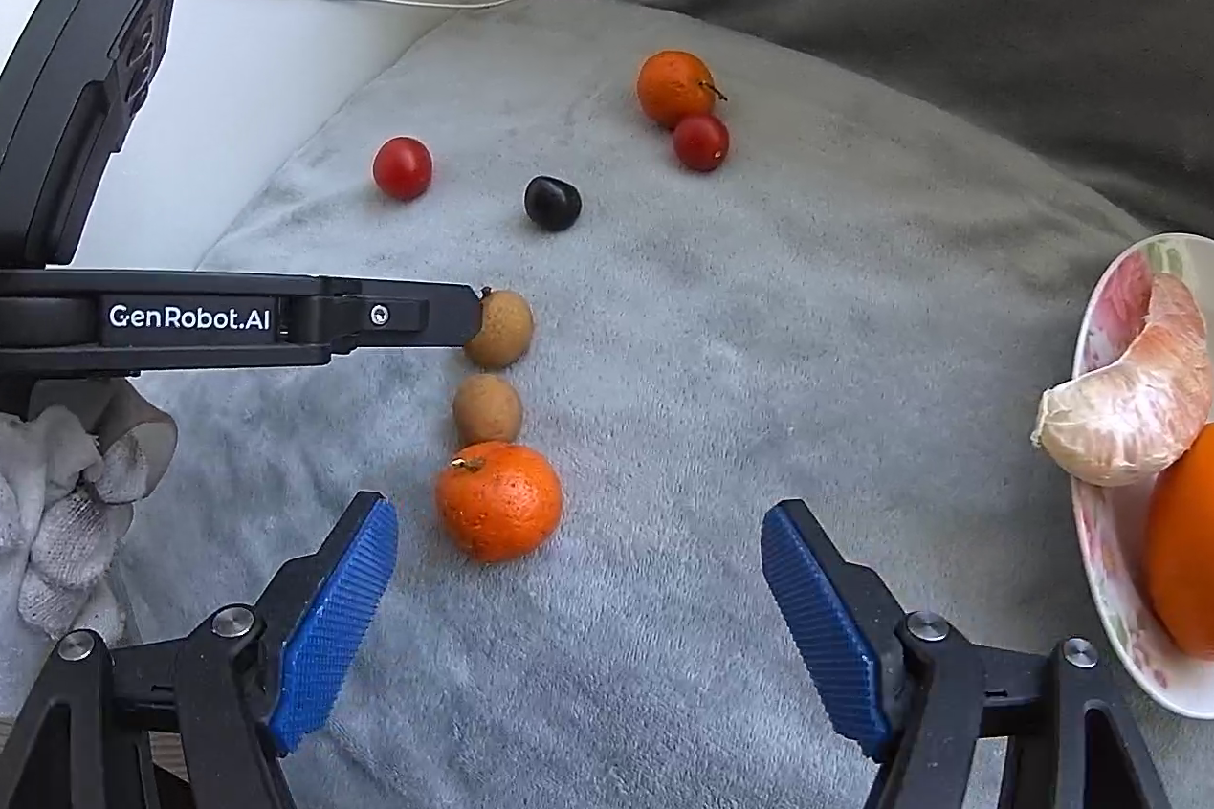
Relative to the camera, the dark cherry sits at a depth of 24 centimeters.
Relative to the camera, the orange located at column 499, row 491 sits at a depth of 17 centimeters.
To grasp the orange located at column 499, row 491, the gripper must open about 4 centimeters.
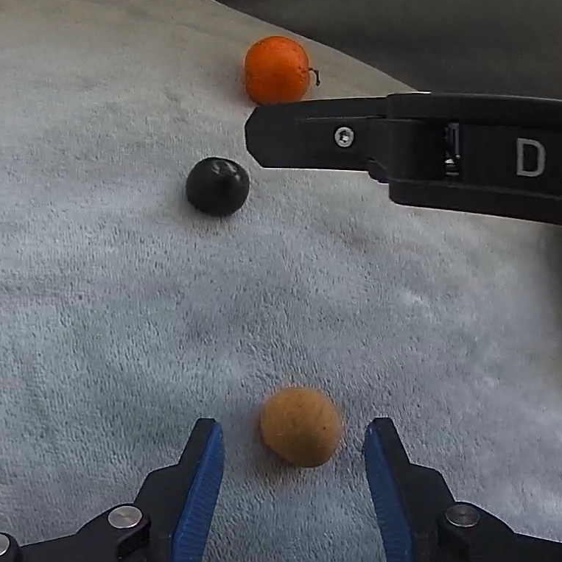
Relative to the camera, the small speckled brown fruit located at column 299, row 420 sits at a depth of 14 centimeters.
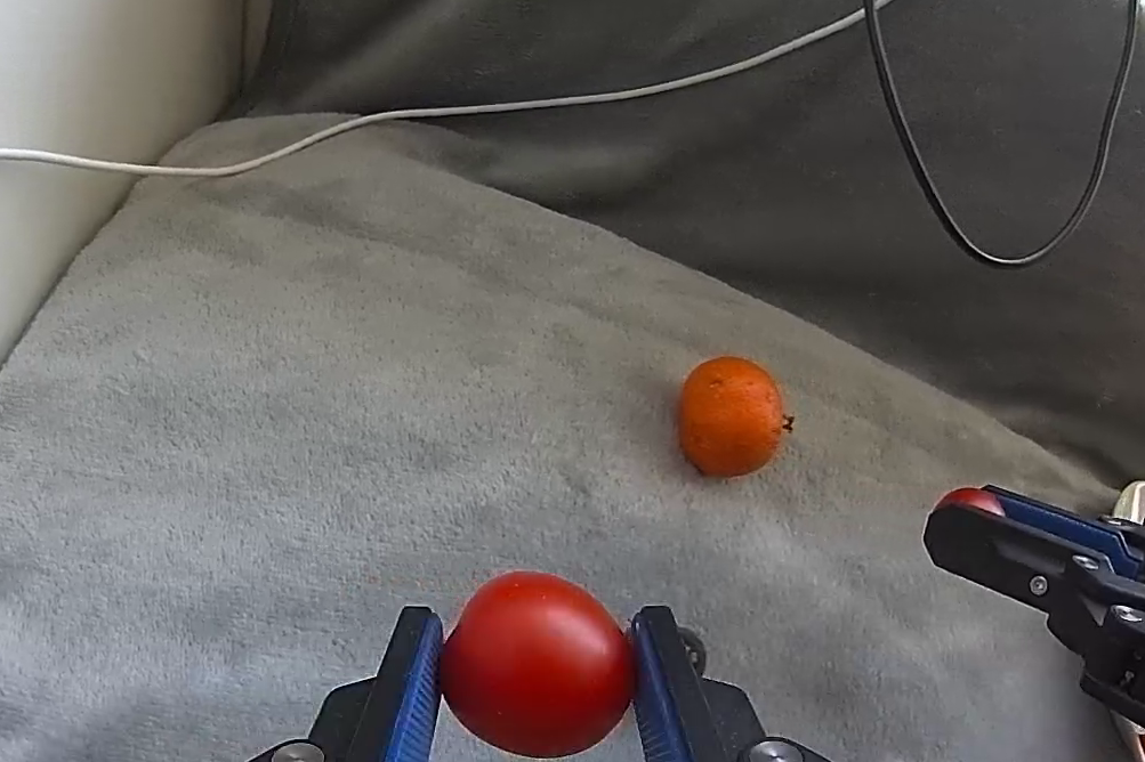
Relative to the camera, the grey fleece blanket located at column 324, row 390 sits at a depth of 19 centimeters.
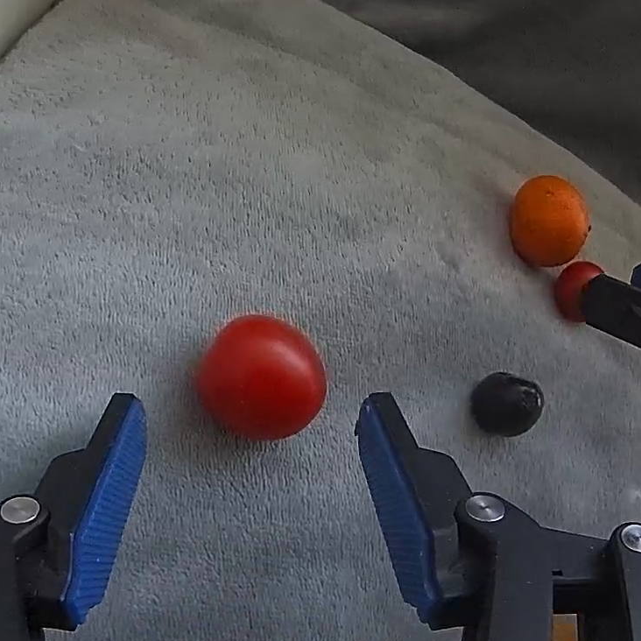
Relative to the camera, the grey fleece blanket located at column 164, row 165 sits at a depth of 16 centimeters.
